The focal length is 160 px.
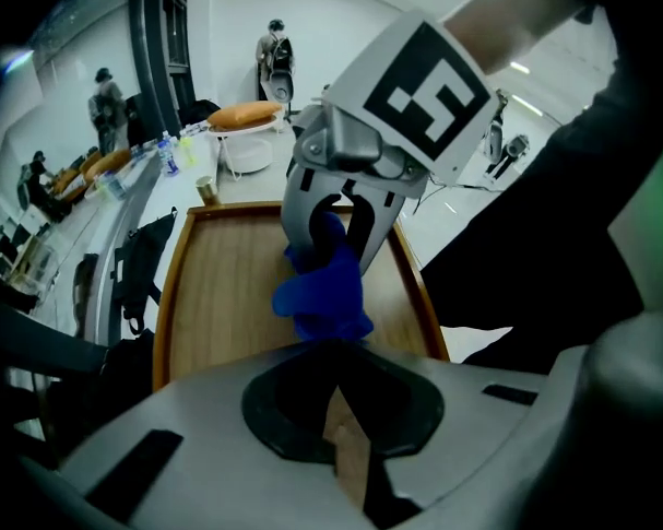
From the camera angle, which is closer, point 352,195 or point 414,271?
point 352,195

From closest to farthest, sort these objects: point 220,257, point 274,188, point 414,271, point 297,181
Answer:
1. point 297,181
2. point 220,257
3. point 414,271
4. point 274,188

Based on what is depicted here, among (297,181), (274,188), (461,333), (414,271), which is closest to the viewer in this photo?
(297,181)

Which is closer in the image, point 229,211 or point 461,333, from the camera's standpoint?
point 229,211

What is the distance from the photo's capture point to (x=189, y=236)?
172 mm

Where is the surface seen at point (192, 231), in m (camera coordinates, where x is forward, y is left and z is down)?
(0.180, 0.185, -0.044)

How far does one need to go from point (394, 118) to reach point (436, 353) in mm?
219

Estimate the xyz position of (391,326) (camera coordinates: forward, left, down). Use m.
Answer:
(0.171, -0.066, 0.068)

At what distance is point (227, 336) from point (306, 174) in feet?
0.525

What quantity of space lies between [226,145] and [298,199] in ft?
5.018

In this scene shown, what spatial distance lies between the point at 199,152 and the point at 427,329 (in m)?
1.391

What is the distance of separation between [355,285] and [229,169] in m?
1.794

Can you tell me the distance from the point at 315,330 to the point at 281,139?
2.414 metres

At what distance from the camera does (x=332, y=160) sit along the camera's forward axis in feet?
0.303

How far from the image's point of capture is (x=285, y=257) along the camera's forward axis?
188 millimetres

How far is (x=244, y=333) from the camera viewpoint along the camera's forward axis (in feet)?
0.466

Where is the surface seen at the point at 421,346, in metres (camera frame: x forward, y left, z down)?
(0.163, -0.101, 0.094)

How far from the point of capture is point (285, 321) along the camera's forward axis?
15.5 cm

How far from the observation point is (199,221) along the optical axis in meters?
0.189

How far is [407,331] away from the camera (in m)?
0.170

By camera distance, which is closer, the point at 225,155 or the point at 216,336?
the point at 216,336

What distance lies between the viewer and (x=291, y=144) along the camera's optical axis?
1701 millimetres

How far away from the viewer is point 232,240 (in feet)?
0.609
